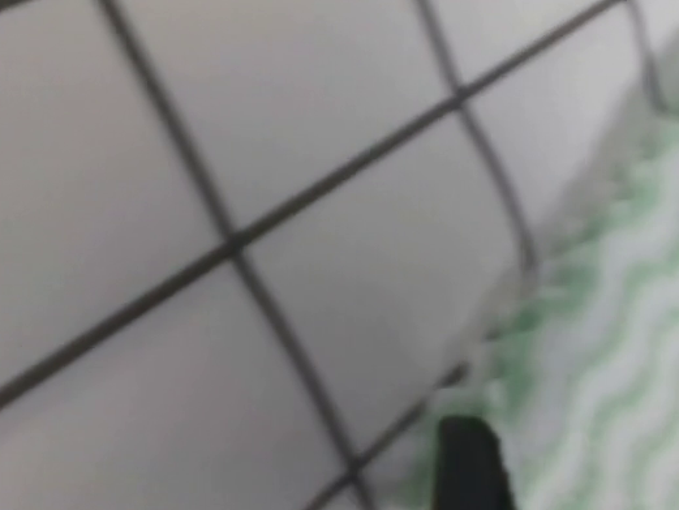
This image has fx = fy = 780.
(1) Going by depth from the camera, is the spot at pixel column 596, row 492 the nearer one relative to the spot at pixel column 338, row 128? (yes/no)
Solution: No.
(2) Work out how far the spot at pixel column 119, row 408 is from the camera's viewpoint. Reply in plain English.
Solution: About 10 centimetres from the camera.
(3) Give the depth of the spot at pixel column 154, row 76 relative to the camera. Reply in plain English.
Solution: It's roughly 10 centimetres from the lens.
